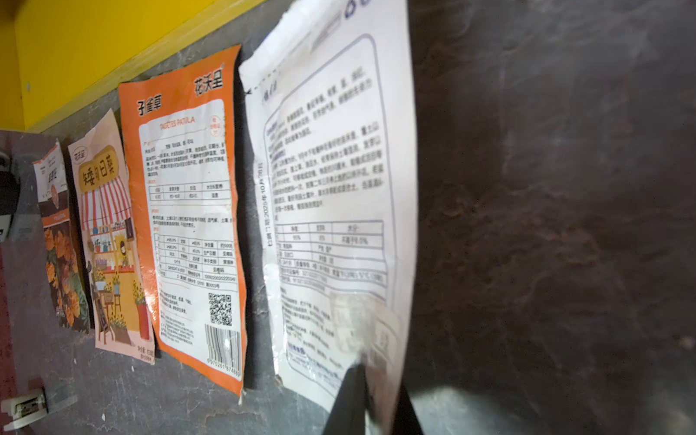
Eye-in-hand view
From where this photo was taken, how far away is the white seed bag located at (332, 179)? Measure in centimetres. 10.2cm
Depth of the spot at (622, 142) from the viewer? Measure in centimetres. 6.7cm
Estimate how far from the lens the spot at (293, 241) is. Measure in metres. 0.124m
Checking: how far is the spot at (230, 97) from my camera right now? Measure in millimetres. 147mm
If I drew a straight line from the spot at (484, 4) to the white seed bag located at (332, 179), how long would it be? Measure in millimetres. 67mm
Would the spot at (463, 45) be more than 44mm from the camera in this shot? yes
